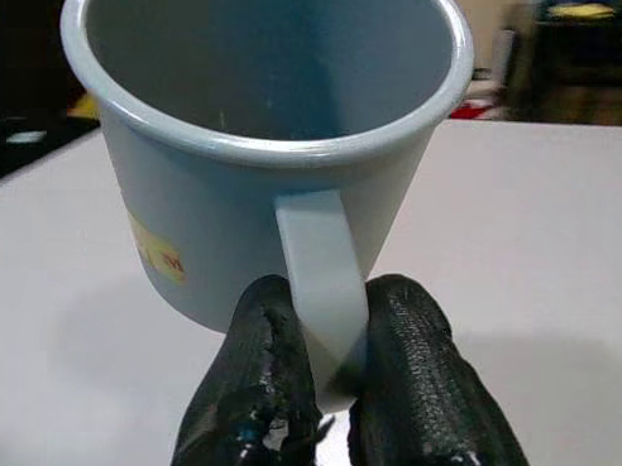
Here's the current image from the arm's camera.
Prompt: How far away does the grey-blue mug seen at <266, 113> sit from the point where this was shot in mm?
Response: 173 mm.

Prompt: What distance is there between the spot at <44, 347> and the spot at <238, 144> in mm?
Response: 244 mm.

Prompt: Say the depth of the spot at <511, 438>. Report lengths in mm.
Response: 62 mm.

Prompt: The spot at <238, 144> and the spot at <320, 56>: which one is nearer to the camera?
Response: The spot at <238, 144>.

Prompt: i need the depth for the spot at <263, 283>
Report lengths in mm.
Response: 87 mm.

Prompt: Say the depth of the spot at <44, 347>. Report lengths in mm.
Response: 271 mm.

